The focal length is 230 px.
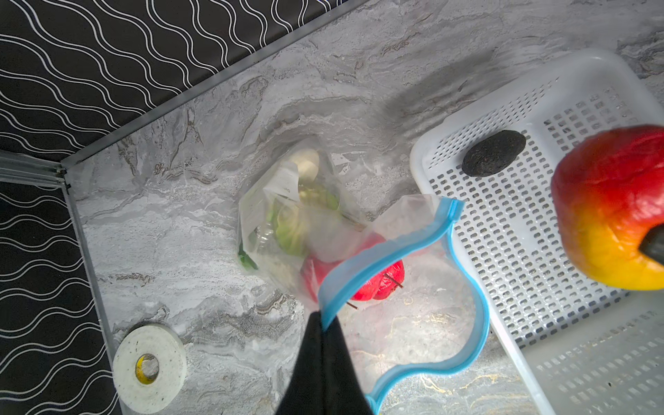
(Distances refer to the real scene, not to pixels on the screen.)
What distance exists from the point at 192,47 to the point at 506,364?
67.0 centimetres

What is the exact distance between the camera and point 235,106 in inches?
16.57

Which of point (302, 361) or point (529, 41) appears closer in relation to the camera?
point (302, 361)

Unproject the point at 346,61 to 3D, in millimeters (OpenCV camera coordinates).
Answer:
(35, -218, 410)

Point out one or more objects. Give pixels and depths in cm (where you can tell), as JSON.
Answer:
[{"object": "tape roll", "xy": [149, 367], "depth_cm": 37.4}, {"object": "light-blue zipper", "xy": [380, 257]}, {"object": "green cabbage", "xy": [291, 230]}]

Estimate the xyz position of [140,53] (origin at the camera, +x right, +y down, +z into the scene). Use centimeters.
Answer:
(-29.6, -20.9, 37.0)

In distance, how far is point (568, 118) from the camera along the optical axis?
318 millimetres

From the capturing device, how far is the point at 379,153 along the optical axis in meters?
0.384

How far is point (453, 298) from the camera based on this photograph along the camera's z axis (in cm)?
34.5

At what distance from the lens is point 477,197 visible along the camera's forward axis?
35.3 centimetres

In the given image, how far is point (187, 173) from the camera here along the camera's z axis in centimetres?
41.4

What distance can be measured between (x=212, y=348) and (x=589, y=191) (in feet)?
1.524

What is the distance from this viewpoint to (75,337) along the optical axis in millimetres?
403

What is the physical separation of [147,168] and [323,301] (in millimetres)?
472

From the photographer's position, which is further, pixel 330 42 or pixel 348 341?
pixel 330 42

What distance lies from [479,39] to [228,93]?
0.446 metres

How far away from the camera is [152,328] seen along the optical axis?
375mm

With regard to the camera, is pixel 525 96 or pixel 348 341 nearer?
pixel 525 96
